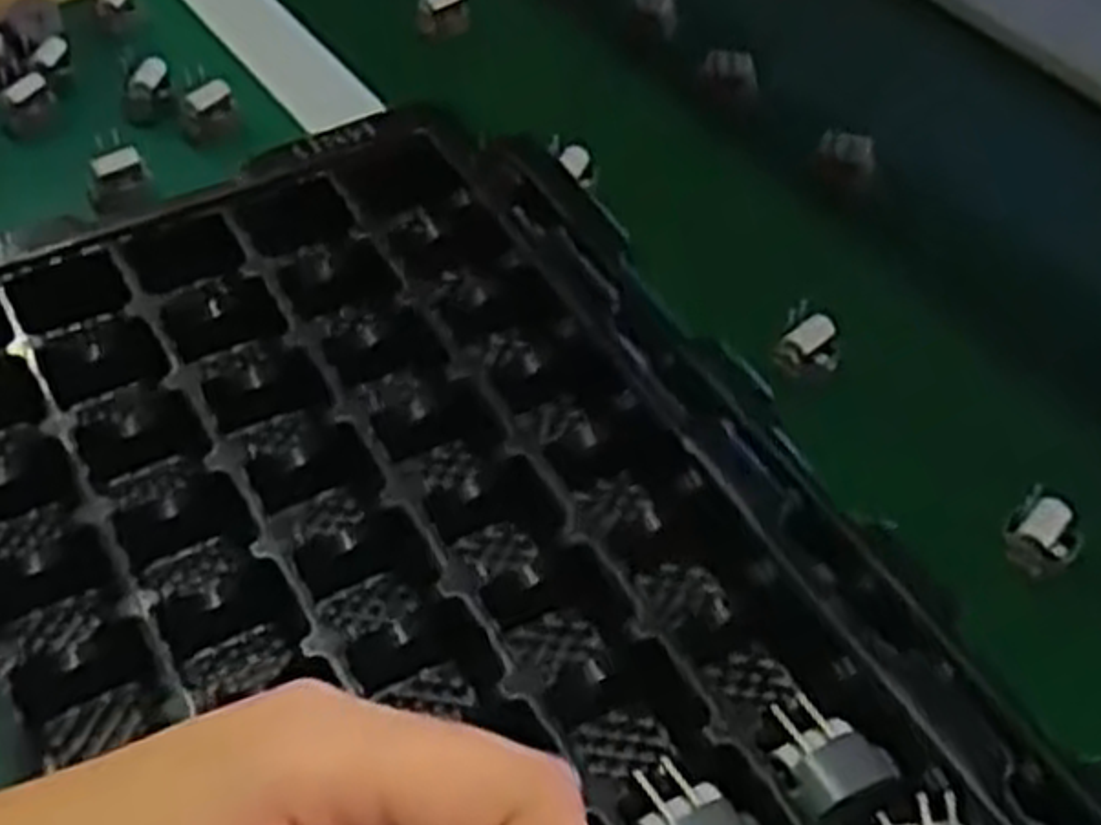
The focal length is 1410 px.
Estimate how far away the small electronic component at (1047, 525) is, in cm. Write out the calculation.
Edge pixels: (1070, 501), (1015, 564)
True span ≈ 3.0 cm
Span in the image = √((1070 − 1015)² + (564 − 501)²) = 84 px
Distance = focal length × true span / span in the image = 1410 × 3.0 / 84 = 50.4 cm
